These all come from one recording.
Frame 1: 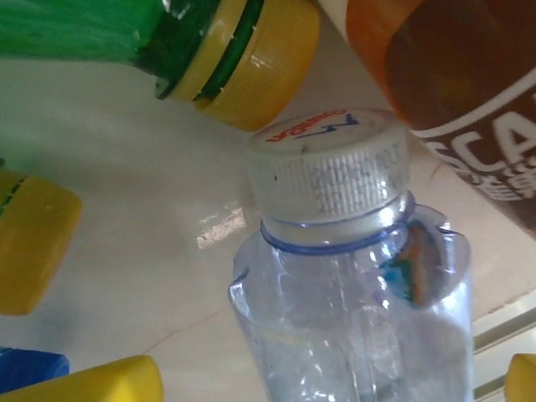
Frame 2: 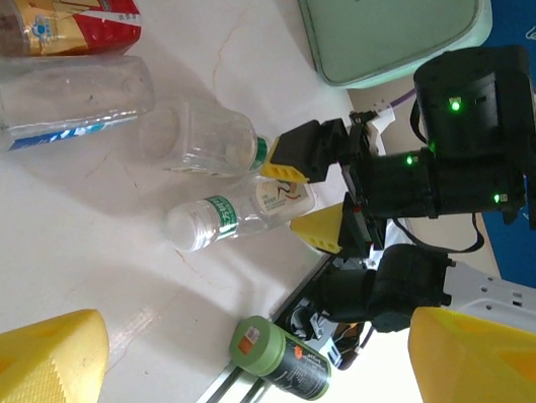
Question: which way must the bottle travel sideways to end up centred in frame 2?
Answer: Right.

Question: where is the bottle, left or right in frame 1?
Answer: Right.

